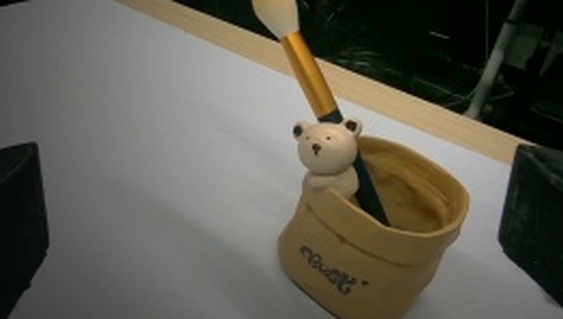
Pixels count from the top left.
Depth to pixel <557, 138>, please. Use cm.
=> 102.8 cm.
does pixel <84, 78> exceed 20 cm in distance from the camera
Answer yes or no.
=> Yes.
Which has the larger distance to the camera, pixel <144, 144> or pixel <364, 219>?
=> Pixel <144, 144>.
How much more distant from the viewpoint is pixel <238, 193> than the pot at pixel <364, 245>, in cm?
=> 10.8 cm.
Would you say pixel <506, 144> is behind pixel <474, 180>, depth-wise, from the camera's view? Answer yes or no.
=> Yes.
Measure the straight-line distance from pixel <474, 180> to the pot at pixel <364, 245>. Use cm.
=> 19.3 cm.
